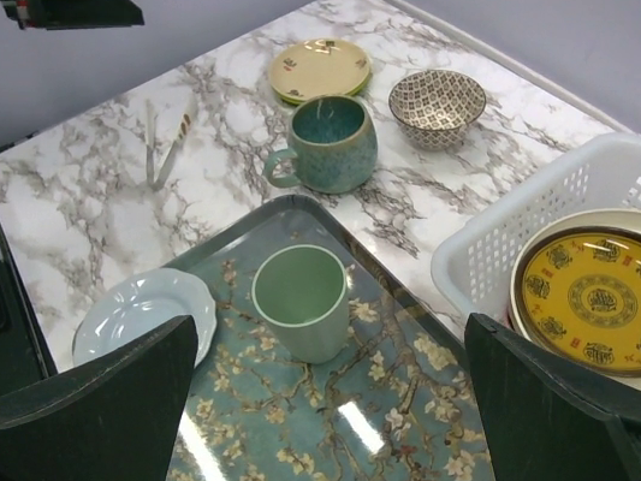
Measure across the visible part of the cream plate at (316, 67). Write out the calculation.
Physical span ≈ 15.2 cm
Edges: (270, 76), (370, 61)
Span in pixels = sqrt((370 - 270)^2 + (76 - 61)^2) = 101 px
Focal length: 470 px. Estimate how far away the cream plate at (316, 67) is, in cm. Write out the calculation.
Distance from the camera = focal length * physical span / span in pixels = 470 * 15.2 / 101 = 70.7 cm
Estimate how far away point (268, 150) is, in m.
0.645
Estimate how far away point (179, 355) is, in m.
0.134
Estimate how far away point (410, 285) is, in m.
0.504
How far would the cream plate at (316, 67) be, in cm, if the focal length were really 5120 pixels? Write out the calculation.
Distance from the camera = focal length * physical span / span in pixels = 5120 * 15.2 / 101 = 770.5 cm
